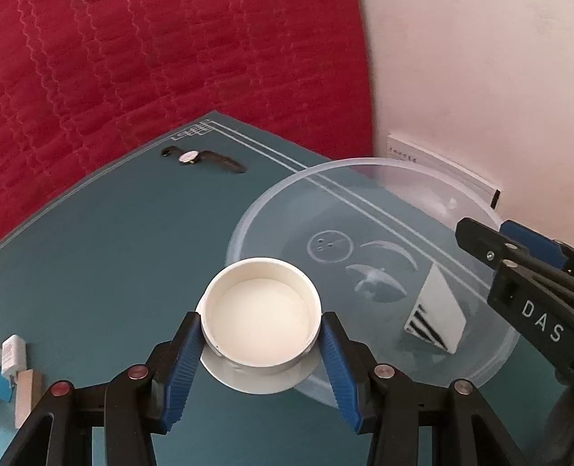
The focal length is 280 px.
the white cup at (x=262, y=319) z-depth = 11.6cm
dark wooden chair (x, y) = No dark wooden chair in this image
